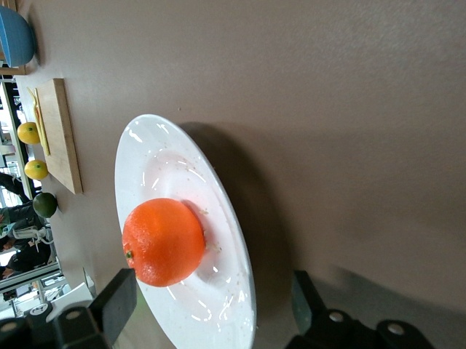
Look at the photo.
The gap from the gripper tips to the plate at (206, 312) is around 11.3 centimetres.
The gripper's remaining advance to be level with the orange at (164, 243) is 5.7 centimetres.
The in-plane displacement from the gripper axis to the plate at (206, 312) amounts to 1.4 centimetres to the left and 7.5 centimetres down.
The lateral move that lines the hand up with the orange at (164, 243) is 4.4 centimetres to the left.
